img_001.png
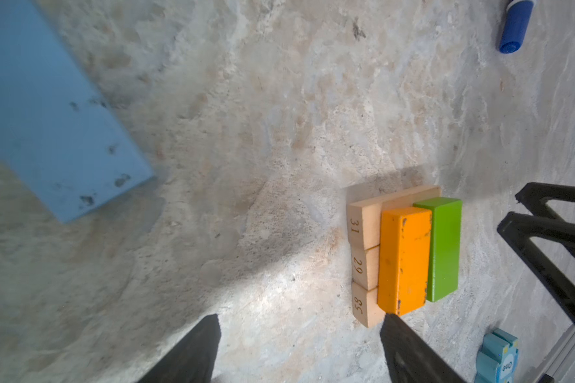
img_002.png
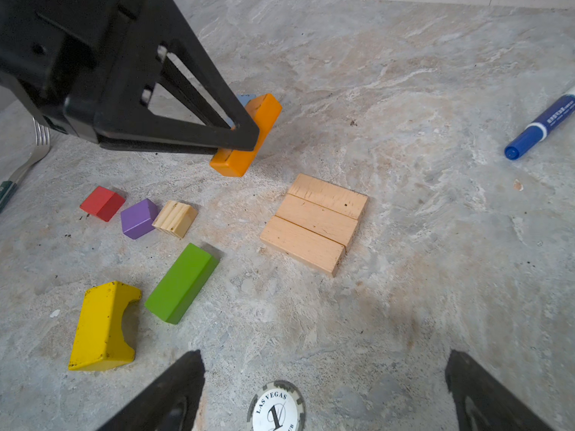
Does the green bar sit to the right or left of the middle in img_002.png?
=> left
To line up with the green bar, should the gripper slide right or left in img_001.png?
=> right
